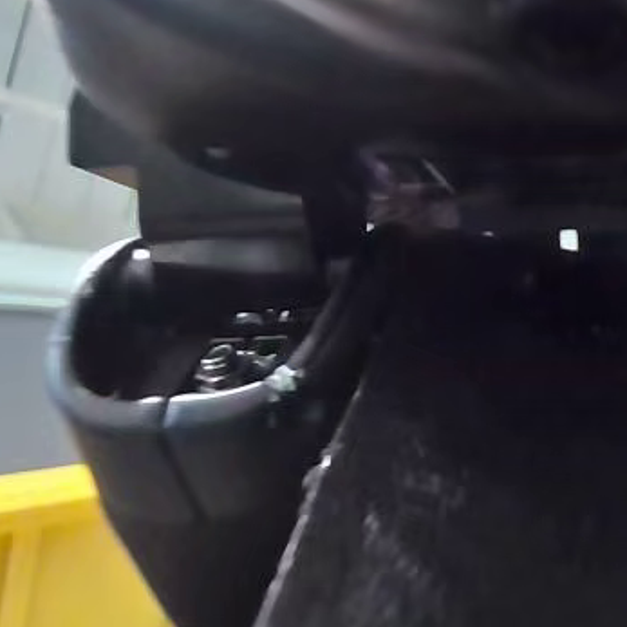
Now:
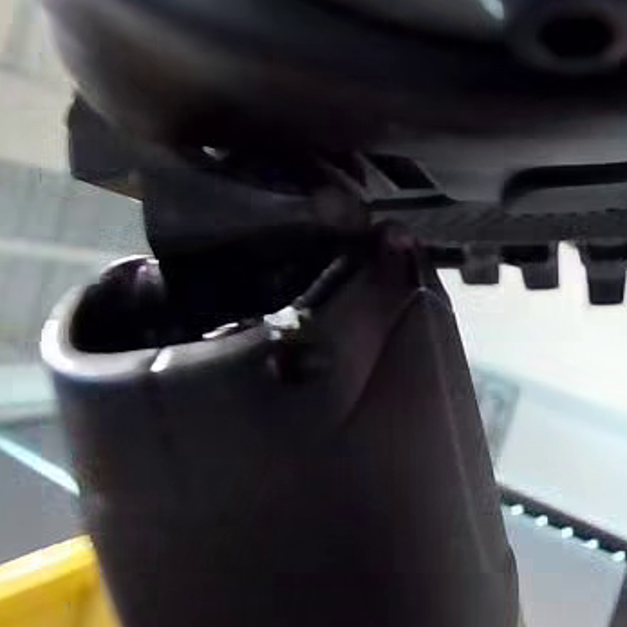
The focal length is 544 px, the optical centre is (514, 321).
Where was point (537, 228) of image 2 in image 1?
on the gripper
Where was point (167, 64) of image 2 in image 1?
on the gripper
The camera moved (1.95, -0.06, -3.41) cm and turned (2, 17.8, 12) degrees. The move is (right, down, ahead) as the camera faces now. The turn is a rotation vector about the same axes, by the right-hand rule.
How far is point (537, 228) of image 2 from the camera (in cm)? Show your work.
Same point in image 1: it moves with the camera, so can't triangulate
Depth ≈ 7.9 cm
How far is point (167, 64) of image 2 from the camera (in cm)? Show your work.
Same point in image 1: it moves with the camera, so can't triangulate
Depth ≈ 5.3 cm
